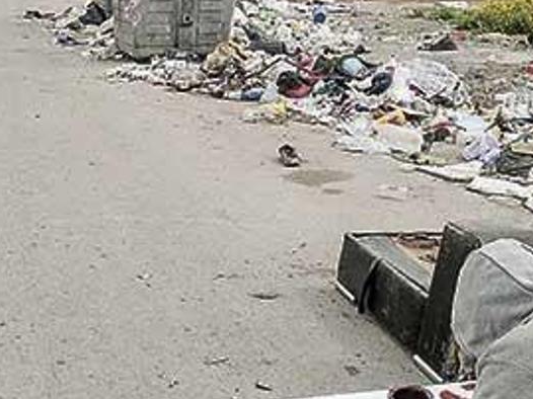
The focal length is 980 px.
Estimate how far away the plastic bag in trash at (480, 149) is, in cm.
893.0
